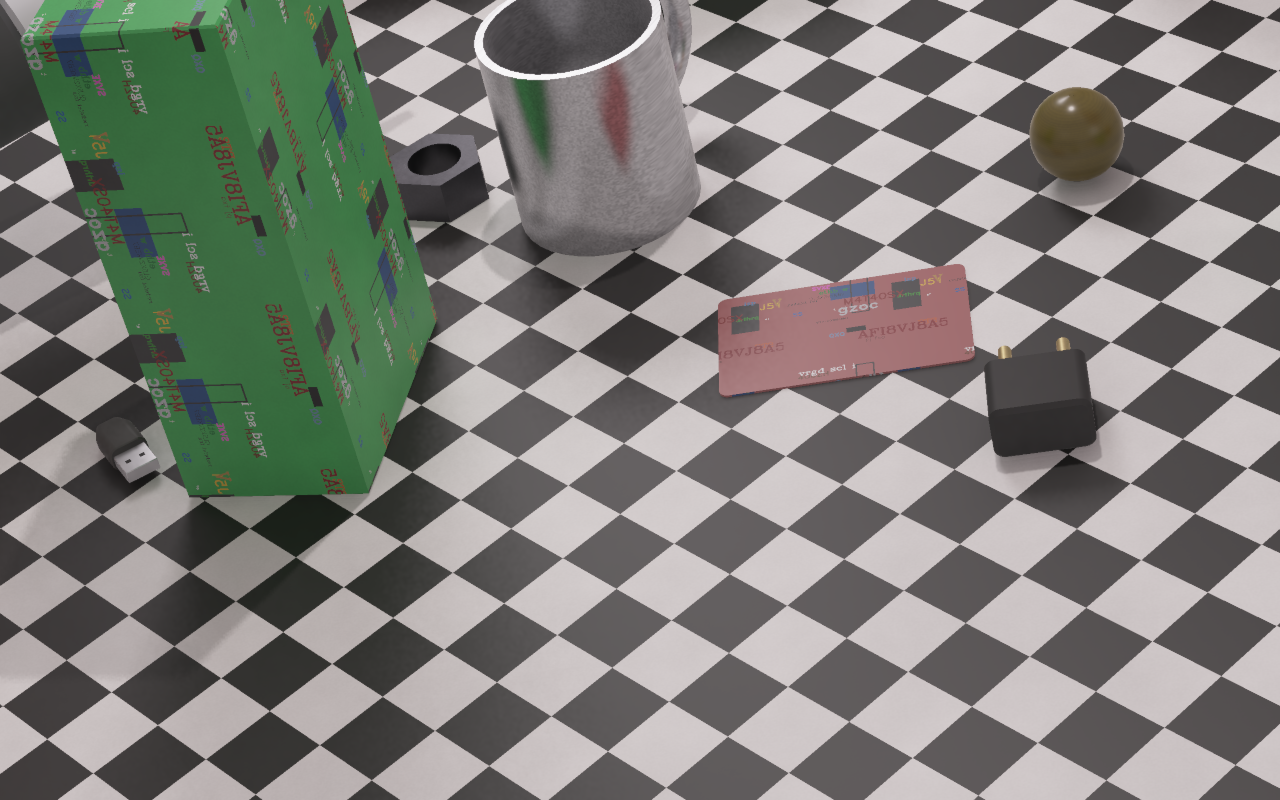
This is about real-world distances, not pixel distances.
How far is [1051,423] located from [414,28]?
399 millimetres

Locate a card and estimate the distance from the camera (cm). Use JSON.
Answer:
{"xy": [844, 330], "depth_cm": 109.7}

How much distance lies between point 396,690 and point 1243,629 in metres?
0.258

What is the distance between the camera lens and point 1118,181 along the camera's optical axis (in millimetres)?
1134

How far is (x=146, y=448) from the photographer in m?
1.113

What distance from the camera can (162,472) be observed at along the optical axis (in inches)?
43.78

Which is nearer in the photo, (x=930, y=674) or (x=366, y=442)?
(x=930, y=674)

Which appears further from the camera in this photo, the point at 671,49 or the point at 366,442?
the point at 671,49

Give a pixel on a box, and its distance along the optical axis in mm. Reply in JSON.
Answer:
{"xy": [243, 230], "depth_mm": 1016}

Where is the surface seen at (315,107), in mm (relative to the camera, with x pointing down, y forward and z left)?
(-94, 1043, 104)

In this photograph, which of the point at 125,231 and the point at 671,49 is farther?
the point at 671,49

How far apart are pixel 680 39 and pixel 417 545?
0.819ft

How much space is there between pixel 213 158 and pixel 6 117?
18.2cm

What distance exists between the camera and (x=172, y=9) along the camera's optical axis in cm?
98.0

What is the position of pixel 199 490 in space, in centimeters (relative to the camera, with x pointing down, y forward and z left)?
(3.0, 109.4, 14.8)

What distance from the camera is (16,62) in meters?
1.146

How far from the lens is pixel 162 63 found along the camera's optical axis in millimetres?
980

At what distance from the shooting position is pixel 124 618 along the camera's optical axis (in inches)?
41.51

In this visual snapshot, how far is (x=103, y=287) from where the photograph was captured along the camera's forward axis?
1.209 m
